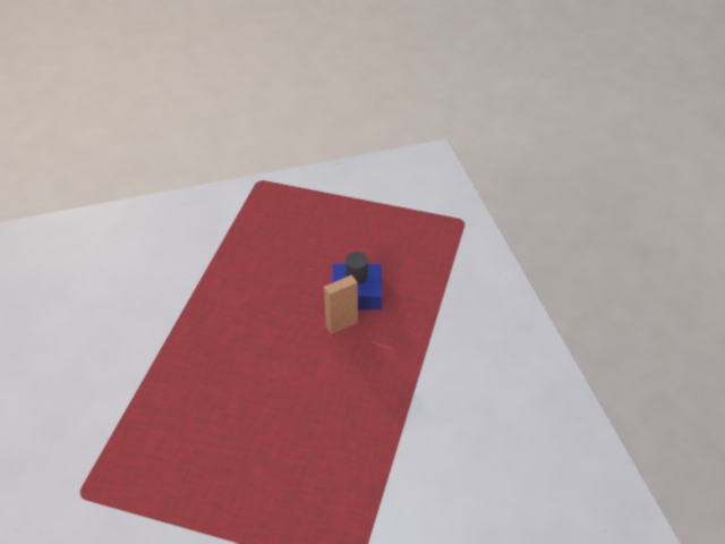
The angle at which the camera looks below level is 47 degrees.
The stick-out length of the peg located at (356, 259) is 1.2 inches.
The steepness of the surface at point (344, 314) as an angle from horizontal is 90 degrees.
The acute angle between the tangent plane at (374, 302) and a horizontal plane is 88 degrees.
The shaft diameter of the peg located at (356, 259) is 1.1 inches.
